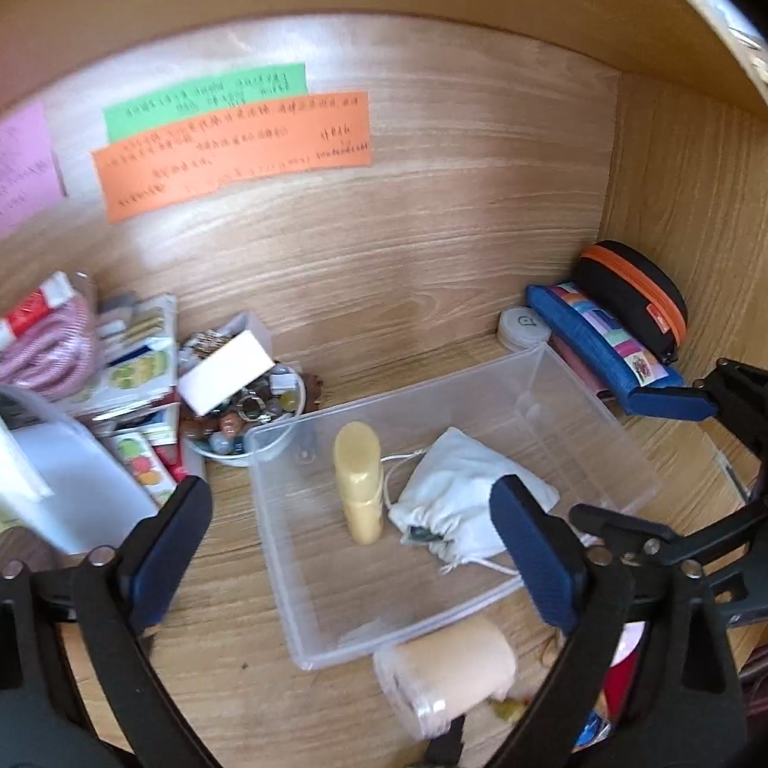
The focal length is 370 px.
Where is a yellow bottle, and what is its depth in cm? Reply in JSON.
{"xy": [359, 483], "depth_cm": 18.1}
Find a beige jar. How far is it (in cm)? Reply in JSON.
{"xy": [448, 667], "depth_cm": 13.8}
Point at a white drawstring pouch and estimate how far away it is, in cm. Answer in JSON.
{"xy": [462, 500], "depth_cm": 22.2}
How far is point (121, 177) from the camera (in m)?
0.19
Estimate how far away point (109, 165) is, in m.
0.18
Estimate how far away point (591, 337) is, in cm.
31.4
